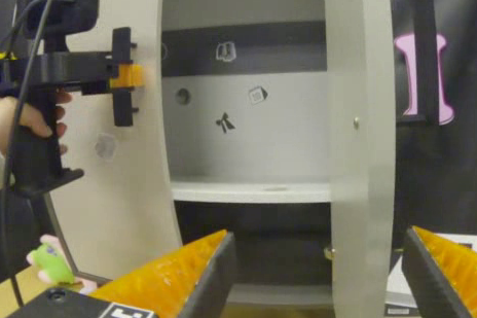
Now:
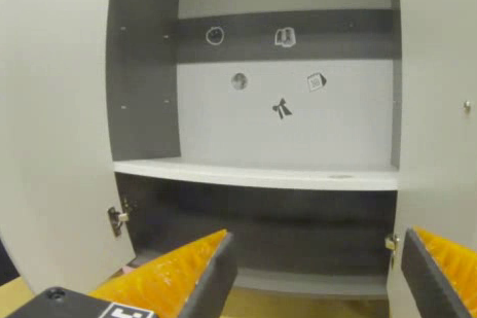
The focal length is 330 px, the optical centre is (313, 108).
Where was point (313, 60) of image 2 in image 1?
[253, 73]
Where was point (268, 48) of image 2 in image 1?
[210, 63]
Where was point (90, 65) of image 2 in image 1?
hidden
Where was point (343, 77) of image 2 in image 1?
[283, 90]
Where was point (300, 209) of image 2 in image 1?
[248, 220]
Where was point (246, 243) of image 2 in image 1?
hidden
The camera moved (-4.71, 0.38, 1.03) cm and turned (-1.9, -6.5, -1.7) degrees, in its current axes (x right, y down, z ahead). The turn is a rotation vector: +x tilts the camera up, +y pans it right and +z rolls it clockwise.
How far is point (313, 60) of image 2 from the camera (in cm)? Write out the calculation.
Match in image 1: (253, 73)
Lens distortion: too large to triangulate
Depth ≈ 68.2 cm
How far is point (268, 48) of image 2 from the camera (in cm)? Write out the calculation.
Match in image 1: (210, 63)
Lens distortion: too large to triangulate
Depth ≈ 69.3 cm
